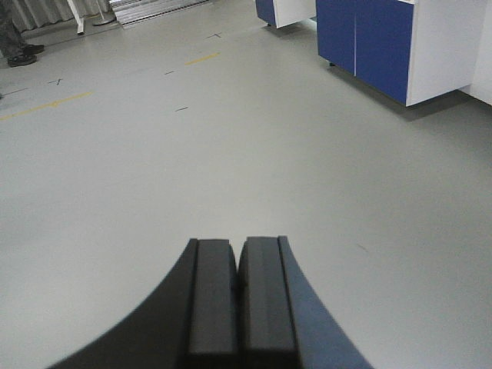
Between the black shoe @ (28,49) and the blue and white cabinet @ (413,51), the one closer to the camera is the blue and white cabinet.
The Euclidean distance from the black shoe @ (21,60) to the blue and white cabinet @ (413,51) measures 132 inches.
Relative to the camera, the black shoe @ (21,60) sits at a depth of 138 inches.
